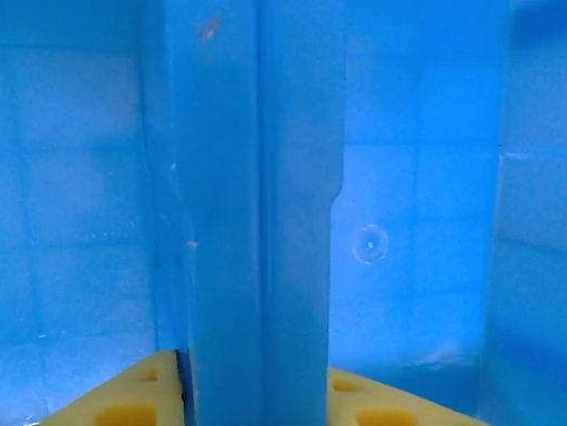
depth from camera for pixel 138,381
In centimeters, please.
7.3 cm

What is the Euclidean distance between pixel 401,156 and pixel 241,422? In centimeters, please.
14.4 cm

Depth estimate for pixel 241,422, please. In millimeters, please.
58 mm

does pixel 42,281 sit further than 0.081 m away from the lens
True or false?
true

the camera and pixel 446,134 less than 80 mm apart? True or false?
false

